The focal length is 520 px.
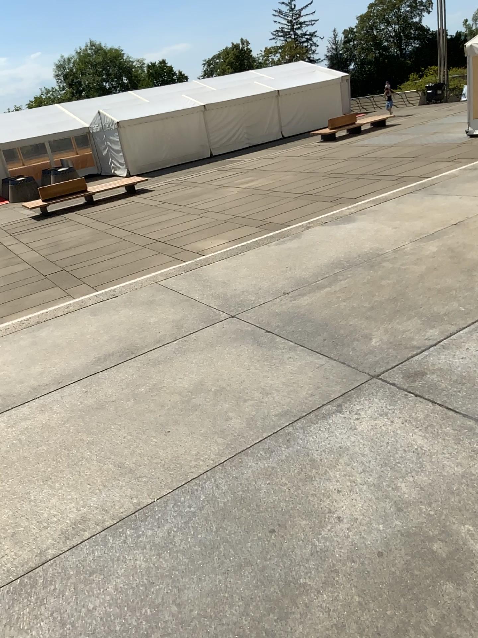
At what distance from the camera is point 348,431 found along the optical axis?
91.8 inches

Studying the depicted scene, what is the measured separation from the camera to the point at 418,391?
8.20 ft

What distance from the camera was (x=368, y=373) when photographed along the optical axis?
2.73 meters

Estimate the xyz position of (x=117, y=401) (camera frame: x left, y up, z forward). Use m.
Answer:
(0.68, -0.50, 2.96)

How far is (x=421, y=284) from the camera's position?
11.9 feet

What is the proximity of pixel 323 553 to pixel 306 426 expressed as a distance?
74 centimetres

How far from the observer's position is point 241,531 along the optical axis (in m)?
1.90

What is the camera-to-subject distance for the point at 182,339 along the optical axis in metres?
3.62

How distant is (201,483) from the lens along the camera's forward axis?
7.15ft

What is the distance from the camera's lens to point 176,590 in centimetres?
171

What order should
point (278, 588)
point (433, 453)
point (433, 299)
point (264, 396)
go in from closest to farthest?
point (278, 588) → point (433, 453) → point (264, 396) → point (433, 299)

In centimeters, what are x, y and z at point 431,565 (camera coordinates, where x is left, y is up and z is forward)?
(-60, -79, 163)

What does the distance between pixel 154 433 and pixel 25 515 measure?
2.21 feet

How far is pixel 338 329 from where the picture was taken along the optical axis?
3217 mm

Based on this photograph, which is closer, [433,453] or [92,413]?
[433,453]

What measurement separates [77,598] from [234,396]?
4.15 feet

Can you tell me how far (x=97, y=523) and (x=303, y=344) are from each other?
1.58 metres

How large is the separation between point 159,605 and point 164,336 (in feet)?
7.32

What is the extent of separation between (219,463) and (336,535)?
653 millimetres

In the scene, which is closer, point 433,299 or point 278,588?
point 278,588

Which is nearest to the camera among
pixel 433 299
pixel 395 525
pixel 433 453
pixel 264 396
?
pixel 395 525

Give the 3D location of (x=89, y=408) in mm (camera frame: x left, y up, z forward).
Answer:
(828, -540, 2932)
